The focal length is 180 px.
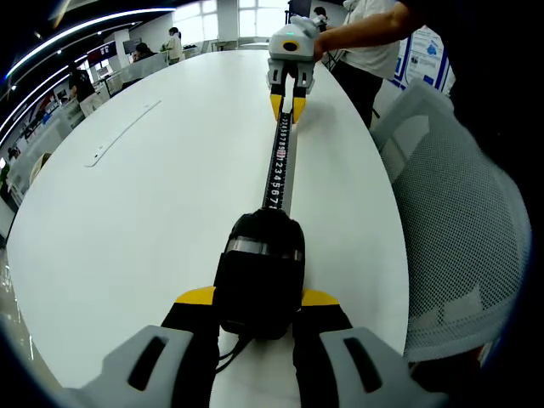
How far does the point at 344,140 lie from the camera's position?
295 millimetres

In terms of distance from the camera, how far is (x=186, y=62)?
37.00 inches

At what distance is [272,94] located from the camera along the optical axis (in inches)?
10.44

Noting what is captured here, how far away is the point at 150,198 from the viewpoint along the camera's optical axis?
0.208m

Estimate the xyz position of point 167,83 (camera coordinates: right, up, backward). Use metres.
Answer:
(-0.410, 0.530, -0.554)

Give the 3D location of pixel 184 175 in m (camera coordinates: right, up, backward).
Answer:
(-0.109, 0.044, -0.231)

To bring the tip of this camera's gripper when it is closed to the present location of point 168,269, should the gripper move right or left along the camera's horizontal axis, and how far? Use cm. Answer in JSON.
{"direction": "left", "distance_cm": 10.0}

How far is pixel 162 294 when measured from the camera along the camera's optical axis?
142 mm

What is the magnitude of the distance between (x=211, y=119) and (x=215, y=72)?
19.64 inches

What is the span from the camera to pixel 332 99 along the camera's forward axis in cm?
42.4

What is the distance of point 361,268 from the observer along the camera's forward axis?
0.538ft

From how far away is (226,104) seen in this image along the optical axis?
1.203 feet

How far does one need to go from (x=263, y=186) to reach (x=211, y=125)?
186 mm

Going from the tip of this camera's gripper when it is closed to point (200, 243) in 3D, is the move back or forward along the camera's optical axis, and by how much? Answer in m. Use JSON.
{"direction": "forward", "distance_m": 0.061}

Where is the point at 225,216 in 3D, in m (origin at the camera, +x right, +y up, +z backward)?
(-0.042, -0.010, -0.197)

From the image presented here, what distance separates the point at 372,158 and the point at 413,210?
0.119 meters

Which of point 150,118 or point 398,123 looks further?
point 150,118

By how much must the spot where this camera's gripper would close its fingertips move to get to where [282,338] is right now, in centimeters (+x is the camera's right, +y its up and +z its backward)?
(1.3, -5.7, -1.1)

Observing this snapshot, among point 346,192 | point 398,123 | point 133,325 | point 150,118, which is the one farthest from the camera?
point 150,118

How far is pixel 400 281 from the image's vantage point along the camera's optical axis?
0.151 metres

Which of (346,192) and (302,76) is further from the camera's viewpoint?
(302,76)

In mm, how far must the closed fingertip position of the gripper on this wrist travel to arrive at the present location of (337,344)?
69

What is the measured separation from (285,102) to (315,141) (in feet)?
0.573

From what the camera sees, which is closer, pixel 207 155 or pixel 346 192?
pixel 346 192

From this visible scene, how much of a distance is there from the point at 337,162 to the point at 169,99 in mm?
500

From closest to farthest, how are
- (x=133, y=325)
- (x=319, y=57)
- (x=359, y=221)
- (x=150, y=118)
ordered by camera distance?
(x=133, y=325), (x=359, y=221), (x=319, y=57), (x=150, y=118)

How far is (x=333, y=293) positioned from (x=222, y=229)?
13.1 cm
